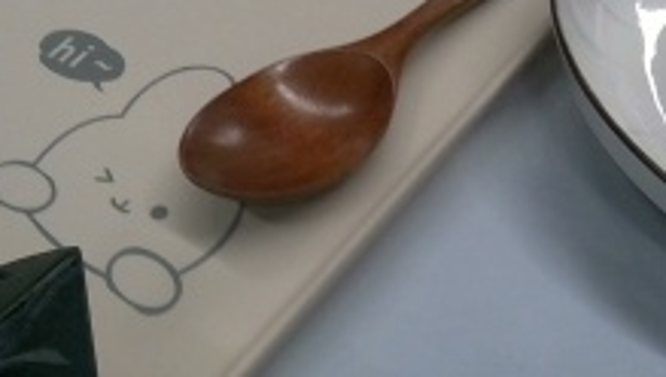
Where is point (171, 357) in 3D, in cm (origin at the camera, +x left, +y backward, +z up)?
(3.6, -14.7, -3.8)

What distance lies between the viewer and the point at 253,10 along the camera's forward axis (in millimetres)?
222

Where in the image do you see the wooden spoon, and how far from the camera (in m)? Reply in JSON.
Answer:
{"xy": [323, 107], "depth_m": 0.170}

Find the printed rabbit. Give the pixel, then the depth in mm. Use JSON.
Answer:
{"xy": [114, 193], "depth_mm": 176}

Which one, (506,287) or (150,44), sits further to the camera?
(150,44)

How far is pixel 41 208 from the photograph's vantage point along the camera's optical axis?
174 millimetres

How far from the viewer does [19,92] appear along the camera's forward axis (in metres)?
0.20

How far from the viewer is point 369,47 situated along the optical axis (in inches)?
7.57

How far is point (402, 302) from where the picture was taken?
156 mm

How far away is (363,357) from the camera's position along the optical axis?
0.15 meters

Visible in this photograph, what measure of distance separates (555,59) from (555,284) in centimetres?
8.1

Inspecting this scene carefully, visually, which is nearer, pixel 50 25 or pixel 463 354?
pixel 463 354

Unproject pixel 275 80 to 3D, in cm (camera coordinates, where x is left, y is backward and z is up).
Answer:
(1.5, -17.5, 2.8)

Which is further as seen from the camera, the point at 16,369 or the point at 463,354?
the point at 463,354

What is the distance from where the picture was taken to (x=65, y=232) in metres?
0.17

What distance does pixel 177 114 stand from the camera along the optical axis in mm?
193

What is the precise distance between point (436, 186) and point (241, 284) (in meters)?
0.06

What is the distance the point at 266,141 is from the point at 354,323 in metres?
0.05

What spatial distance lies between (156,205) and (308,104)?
4.7cm
